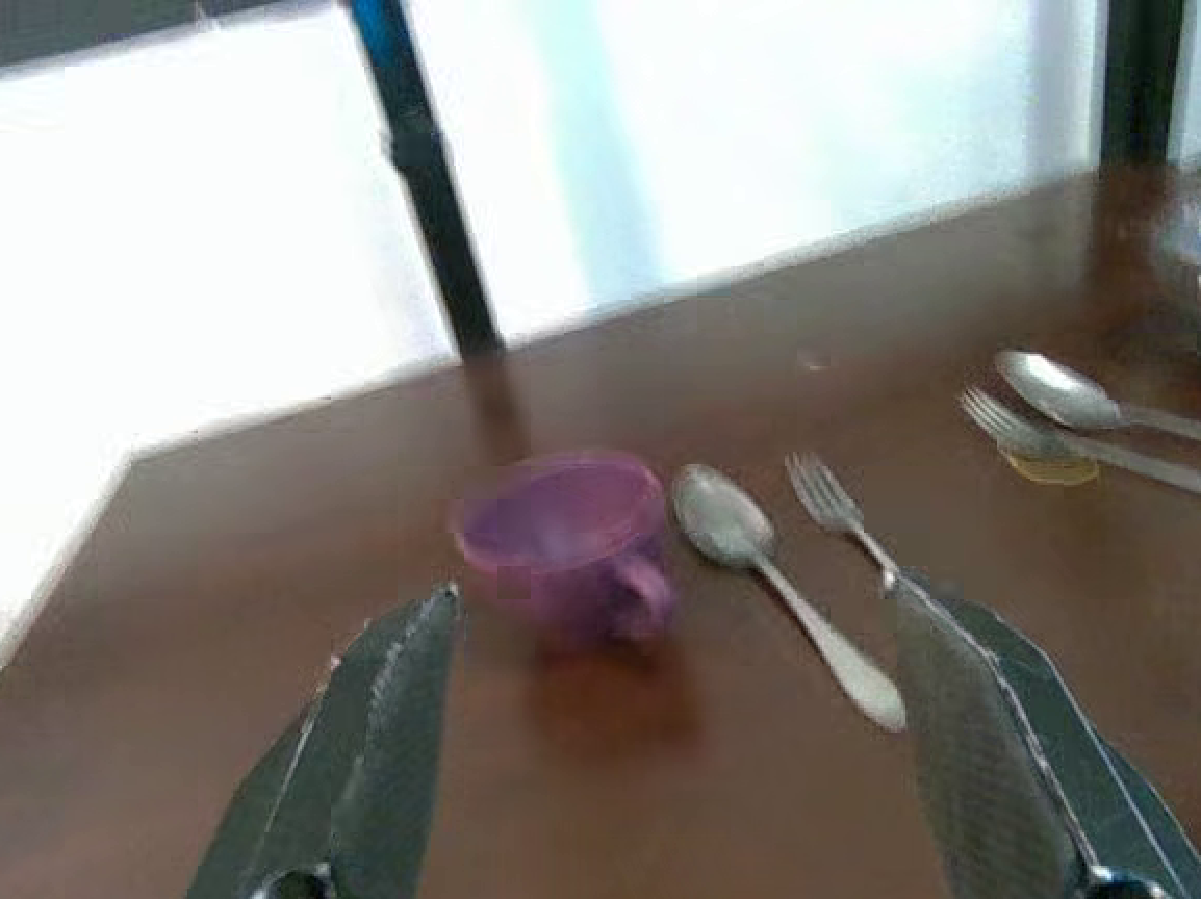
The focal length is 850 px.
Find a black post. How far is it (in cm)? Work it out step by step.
Position in the image: (1154, 57)
Edges: (1106, 79), (1175, 82)
Span in pixels = sqrt((1175 - 1106)^2 + (82 - 79)^2) = 69 px
Physical span ≈ 8.4 cm
Distance = focal length * physical span / span in pixels = 850 * 8.4 / 69 = 103.5 cm
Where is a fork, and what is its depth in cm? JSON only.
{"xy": [1006, 427], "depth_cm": 45.3}
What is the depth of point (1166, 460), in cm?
39.7
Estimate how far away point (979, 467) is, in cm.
42.8
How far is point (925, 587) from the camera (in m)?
0.102
